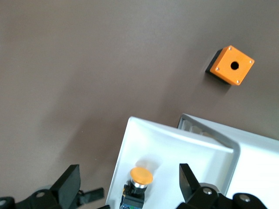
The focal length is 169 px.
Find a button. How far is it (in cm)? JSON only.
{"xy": [140, 177], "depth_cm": 26.2}
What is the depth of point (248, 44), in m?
0.474
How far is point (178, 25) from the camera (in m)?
0.463
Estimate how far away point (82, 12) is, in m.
0.453
